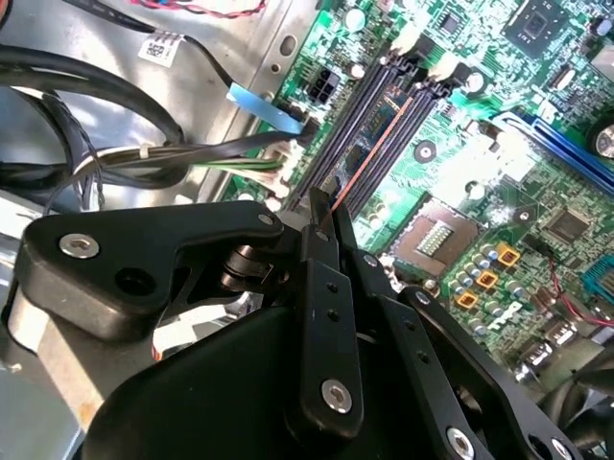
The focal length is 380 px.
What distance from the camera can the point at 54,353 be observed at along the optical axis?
6.4 cm

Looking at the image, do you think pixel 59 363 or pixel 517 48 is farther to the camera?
pixel 517 48

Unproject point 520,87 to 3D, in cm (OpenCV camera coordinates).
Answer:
(10.6, -7.0, 18.5)

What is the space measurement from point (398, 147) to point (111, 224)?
0.148 metres

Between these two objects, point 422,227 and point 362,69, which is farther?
point 422,227

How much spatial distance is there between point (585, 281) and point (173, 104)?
0.270 m

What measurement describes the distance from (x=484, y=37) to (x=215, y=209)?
15.3 centimetres

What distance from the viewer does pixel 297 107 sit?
0.580 ft

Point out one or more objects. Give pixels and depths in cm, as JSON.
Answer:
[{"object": "ram", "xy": [374, 144], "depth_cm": 19.1}]

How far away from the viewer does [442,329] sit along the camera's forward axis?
0.106 metres

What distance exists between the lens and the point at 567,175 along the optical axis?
210 mm

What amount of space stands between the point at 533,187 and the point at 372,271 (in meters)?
0.145

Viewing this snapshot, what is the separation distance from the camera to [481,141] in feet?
0.646

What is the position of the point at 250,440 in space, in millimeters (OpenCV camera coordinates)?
(-8, 32, 57)

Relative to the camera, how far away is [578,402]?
212 millimetres

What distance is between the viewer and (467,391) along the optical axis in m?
0.095

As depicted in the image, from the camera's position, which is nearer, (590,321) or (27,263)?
(27,263)

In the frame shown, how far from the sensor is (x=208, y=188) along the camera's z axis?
209 millimetres
